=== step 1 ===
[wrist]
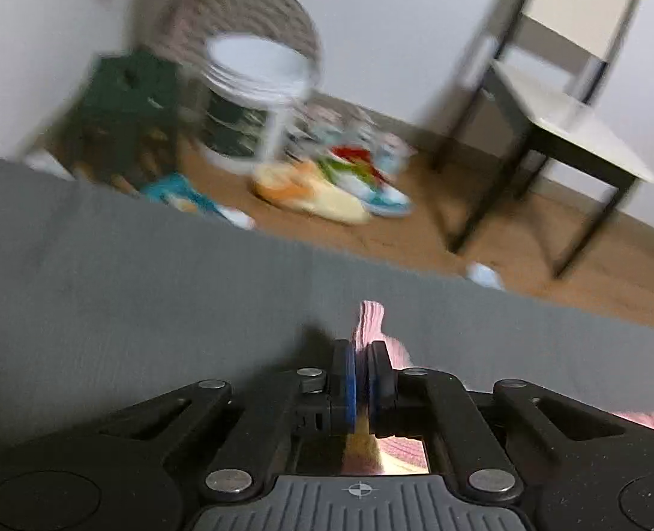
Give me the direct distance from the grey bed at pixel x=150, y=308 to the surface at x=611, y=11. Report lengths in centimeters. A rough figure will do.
Estimated: 145 cm.
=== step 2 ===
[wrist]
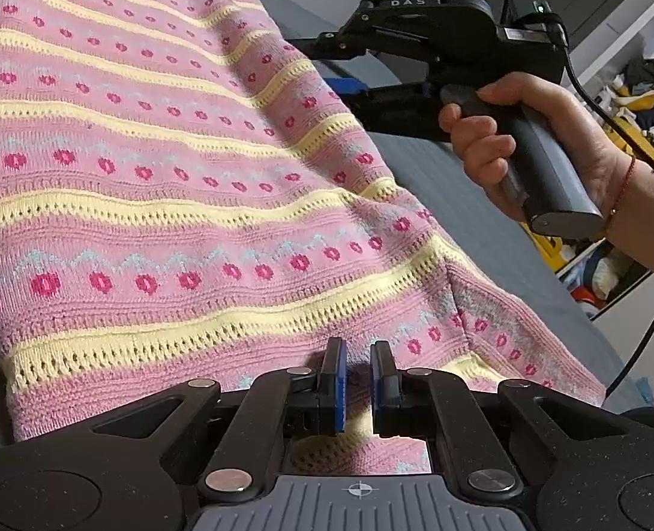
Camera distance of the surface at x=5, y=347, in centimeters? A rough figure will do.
The surface at x=5, y=347 sits about 10 cm away.
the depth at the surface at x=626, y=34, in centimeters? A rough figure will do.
The depth is 136 cm.
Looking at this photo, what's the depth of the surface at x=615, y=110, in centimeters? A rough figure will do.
158 cm.
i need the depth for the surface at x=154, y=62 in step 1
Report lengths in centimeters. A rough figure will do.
Looks like 88 cm.
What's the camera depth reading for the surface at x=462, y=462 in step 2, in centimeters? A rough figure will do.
Around 7 cm.
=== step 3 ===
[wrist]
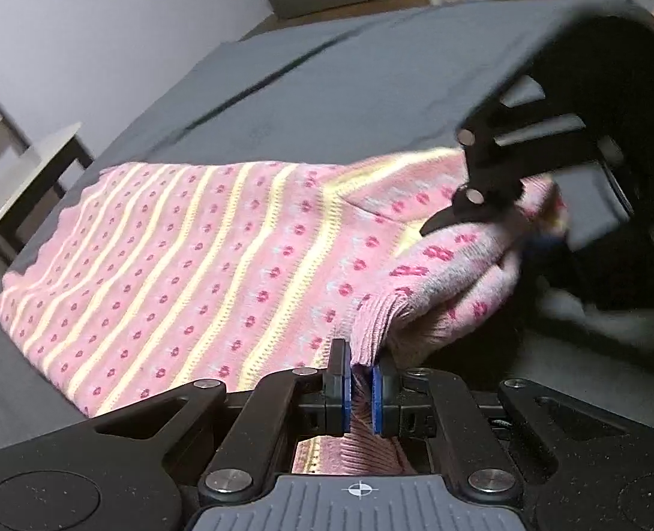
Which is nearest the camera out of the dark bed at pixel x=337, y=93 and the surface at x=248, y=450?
Looks like the surface at x=248, y=450.
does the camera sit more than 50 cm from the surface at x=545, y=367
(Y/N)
N
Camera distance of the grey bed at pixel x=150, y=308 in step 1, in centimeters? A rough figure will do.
It's 20 cm away.
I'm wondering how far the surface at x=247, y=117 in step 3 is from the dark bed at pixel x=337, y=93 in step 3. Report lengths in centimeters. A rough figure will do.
approx 13 cm
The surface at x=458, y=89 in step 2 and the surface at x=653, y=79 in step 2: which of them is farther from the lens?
The surface at x=653, y=79 in step 2 is further.
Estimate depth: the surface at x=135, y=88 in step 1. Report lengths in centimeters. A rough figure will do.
Close to 80 cm.
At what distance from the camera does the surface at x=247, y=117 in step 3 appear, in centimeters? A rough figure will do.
It's roughly 59 cm from the lens.
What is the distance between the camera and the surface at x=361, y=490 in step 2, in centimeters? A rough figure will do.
Estimated at 6 cm.
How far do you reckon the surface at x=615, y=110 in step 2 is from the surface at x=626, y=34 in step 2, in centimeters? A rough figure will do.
Best guess: 35 cm.
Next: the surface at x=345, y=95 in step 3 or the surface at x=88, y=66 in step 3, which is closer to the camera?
The surface at x=345, y=95 in step 3 is the nearer one.
